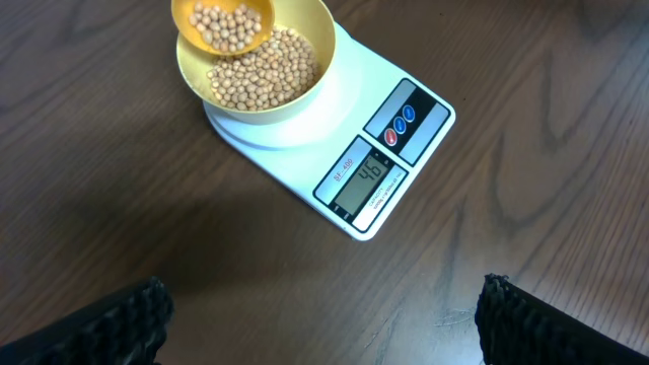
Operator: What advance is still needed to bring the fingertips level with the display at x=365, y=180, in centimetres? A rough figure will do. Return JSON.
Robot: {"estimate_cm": 18}
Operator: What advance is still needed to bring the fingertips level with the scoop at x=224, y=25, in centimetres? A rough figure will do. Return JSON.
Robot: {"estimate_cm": 21}
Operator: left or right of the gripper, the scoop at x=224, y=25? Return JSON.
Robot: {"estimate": "left"}
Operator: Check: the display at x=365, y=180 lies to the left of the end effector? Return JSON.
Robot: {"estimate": false}
